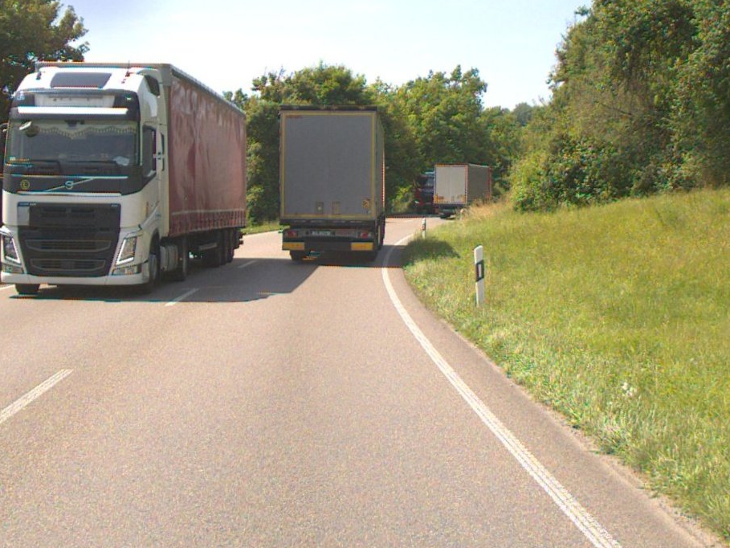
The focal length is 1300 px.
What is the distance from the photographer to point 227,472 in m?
7.64

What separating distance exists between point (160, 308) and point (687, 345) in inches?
354

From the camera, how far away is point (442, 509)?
6.81 m

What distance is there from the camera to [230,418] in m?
9.67

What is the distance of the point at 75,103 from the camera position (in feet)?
74.2

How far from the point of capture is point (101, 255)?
884 inches

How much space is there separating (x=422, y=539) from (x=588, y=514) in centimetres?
101

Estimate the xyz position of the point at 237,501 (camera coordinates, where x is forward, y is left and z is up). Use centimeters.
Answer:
(692, 68, -115)

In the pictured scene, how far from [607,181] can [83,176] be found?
3452cm

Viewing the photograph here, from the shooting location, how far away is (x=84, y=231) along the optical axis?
73.5 ft

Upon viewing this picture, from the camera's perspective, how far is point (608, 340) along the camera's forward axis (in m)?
13.8

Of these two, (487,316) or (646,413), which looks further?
(487,316)

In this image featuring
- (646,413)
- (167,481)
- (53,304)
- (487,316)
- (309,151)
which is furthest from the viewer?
(309,151)

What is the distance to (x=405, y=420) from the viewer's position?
9700mm

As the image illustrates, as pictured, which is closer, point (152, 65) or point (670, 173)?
point (152, 65)

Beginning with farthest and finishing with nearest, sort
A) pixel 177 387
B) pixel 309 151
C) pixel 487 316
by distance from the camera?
pixel 309 151, pixel 487 316, pixel 177 387

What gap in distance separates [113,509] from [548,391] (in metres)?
4.83

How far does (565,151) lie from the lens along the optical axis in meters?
55.7

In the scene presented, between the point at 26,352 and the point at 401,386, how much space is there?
443 cm

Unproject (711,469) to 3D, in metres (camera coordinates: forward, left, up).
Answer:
(7.17, -1.88, -1.01)

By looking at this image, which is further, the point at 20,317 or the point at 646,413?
the point at 20,317

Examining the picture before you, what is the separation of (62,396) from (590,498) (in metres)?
5.02

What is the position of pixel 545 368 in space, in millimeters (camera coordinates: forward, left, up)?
(11318, -1561, -771)
